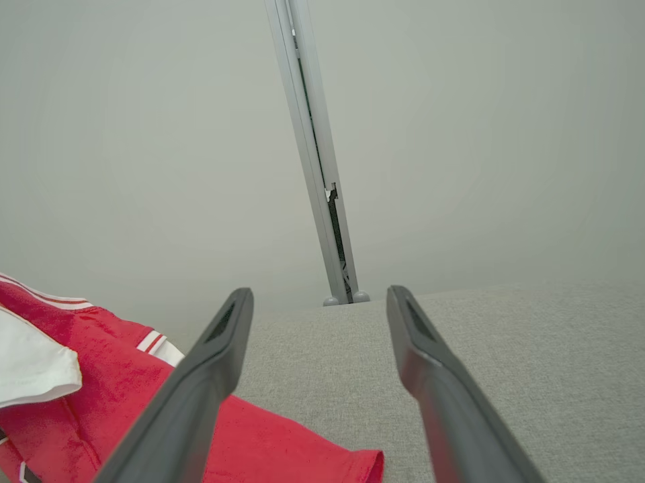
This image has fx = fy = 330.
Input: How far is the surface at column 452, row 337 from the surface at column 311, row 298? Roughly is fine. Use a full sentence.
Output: distance from the surface at column 452, row 337 to the surface at column 311, row 298 is roughly 46 cm
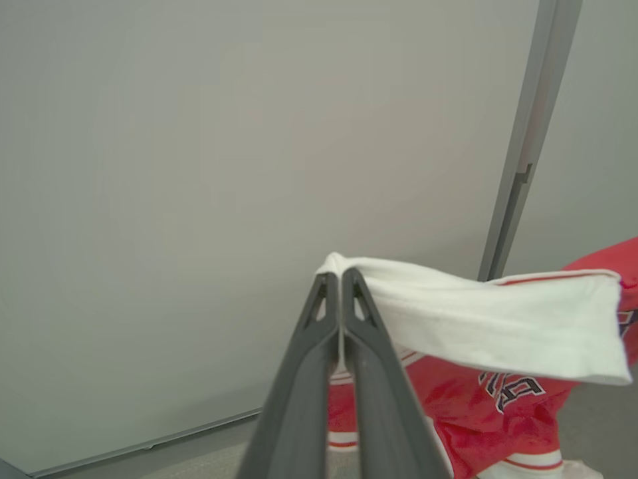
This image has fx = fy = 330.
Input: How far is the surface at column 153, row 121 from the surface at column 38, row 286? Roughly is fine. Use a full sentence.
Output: distance from the surface at column 153, row 121 to the surface at column 38, row 286 is roughly 21 cm
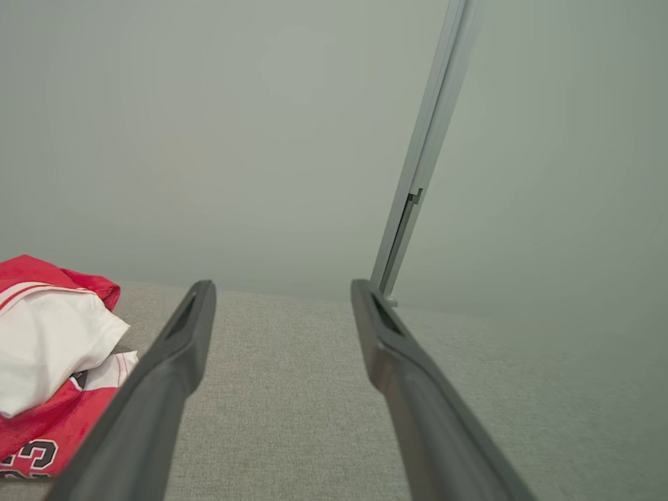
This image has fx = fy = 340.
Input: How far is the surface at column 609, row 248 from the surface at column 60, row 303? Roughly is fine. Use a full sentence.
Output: distance from the surface at column 609, row 248 to the surface at column 60, row 303 is roughly 111 cm
